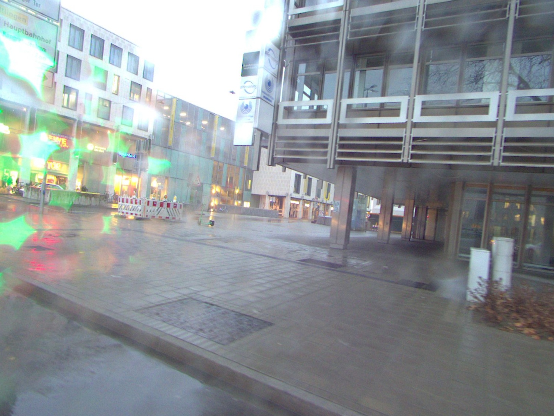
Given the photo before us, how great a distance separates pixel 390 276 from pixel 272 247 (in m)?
4.62

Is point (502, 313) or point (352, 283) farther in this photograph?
point (352, 283)

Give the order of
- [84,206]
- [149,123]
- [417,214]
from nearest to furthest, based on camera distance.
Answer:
1. [84,206]
2. [417,214]
3. [149,123]

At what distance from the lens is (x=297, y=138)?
14.5 meters

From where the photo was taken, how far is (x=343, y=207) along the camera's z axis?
13.8 meters

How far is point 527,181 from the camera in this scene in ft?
41.1

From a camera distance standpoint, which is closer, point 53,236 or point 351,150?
point 53,236

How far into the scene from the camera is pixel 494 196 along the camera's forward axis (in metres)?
13.8

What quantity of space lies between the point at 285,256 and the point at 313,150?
428 centimetres

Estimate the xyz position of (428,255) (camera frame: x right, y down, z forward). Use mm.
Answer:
(6308, 1903, 14842)

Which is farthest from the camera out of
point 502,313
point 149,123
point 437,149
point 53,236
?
point 149,123

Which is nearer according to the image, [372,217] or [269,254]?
[269,254]

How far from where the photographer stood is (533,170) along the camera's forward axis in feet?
34.7

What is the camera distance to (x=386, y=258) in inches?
495

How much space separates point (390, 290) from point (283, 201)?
72030 mm

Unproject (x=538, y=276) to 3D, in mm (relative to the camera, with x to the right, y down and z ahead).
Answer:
(8462, 2148, 11472)

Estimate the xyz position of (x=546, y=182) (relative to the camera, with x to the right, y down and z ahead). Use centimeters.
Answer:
(914, -84, 1206)

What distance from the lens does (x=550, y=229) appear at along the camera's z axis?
16509 millimetres

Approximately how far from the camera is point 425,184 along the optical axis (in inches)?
651

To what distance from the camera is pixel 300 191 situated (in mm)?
78324

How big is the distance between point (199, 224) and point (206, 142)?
4965 centimetres

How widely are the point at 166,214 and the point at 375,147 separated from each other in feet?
39.6

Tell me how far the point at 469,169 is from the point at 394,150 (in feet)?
7.99
